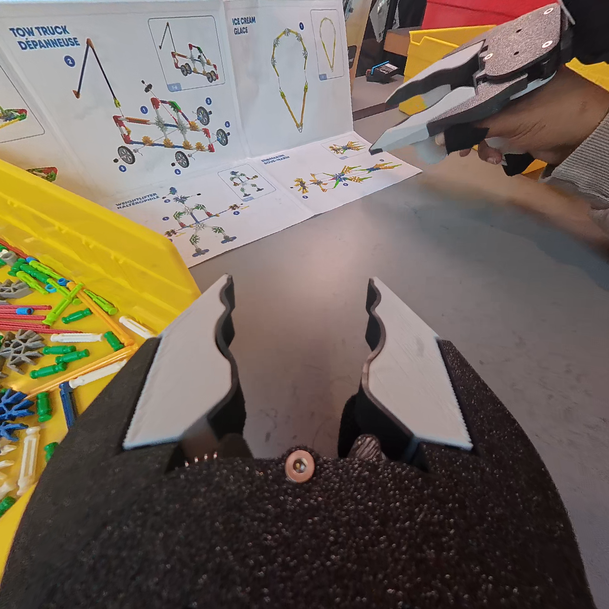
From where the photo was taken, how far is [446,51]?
37.2cm

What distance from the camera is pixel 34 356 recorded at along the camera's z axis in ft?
0.574

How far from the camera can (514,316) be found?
0.714ft

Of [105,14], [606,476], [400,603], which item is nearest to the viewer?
[400,603]

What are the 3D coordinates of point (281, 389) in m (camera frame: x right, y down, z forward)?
(-0.016, 0.058, 0.175)

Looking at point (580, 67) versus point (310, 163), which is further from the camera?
point (580, 67)

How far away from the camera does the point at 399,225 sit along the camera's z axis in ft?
0.932

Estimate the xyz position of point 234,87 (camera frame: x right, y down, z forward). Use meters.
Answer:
(-0.082, -0.252, 0.296)

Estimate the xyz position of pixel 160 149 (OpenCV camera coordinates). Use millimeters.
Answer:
(-163, -176, 290)

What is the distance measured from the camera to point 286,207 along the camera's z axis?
0.969 feet

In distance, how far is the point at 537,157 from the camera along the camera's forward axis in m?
0.265

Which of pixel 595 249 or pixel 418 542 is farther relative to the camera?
pixel 595 249

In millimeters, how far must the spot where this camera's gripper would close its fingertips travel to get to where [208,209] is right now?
195

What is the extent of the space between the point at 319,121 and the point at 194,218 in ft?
0.818

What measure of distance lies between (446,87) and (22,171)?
0.369 metres

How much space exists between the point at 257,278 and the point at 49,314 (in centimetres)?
15.5

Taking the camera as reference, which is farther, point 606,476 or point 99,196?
point 99,196

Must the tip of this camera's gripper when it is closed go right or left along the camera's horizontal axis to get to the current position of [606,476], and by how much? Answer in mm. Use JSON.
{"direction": "right", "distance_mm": 180}

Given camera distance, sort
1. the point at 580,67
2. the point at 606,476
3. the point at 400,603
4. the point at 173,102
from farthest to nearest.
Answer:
the point at 580,67 > the point at 173,102 > the point at 606,476 > the point at 400,603

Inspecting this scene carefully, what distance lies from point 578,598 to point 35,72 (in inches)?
15.26

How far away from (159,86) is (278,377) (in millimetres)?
310

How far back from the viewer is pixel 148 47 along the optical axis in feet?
0.777

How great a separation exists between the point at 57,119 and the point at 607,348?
0.505 metres

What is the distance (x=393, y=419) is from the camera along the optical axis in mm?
65

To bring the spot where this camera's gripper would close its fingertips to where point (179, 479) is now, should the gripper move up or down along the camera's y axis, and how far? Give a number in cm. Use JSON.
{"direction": "down", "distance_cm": 4.9}

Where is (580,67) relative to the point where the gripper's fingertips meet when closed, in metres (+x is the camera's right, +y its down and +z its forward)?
(0.425, -0.350, 0.241)

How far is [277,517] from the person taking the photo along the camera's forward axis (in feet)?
0.148
